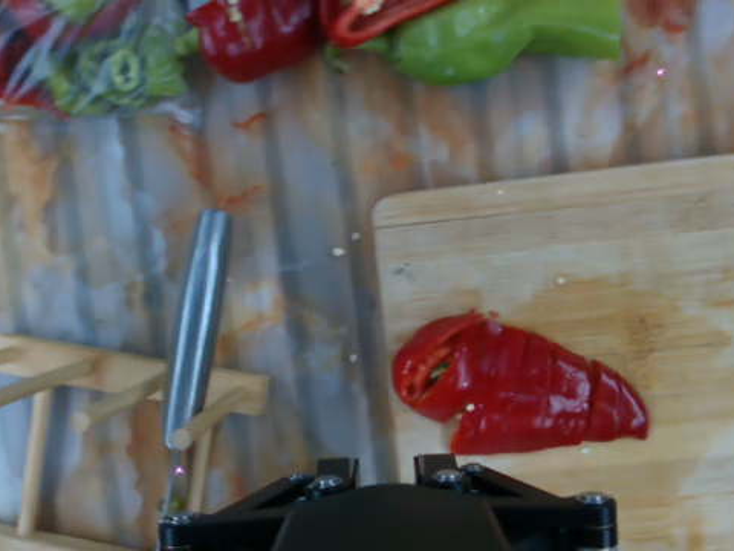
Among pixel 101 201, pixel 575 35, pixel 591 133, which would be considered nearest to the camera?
pixel 575 35

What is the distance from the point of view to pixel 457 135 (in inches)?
15.40

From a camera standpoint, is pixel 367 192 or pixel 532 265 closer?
pixel 532 265

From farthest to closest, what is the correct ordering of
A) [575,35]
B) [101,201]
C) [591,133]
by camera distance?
1. [101,201]
2. [591,133]
3. [575,35]

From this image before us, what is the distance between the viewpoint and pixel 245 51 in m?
0.363

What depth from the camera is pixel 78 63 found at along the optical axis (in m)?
0.380

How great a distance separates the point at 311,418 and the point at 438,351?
92 millimetres

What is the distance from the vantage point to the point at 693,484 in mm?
365

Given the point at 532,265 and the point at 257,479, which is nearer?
the point at 532,265

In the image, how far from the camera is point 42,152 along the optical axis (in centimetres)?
41.4

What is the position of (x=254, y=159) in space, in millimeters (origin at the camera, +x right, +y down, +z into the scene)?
(-65, -67, 403)

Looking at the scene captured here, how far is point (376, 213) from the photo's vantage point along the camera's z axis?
37.9 centimetres

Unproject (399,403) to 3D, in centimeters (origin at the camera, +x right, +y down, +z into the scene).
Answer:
(1.8, 7.1, 38.0)

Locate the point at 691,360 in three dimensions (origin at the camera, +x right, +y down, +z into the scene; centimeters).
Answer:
(17.4, 4.5, 36.4)

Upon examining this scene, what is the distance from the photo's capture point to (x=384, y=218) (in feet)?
1.241

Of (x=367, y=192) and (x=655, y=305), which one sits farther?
(x=367, y=192)

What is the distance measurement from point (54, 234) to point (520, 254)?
270 millimetres

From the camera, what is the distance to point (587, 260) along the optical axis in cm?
36.9

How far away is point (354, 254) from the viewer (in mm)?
398

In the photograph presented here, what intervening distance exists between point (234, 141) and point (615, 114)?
0.709 ft

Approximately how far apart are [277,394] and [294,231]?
9.5 cm

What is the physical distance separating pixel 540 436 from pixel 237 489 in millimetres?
177

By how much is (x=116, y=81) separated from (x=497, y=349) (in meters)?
0.251
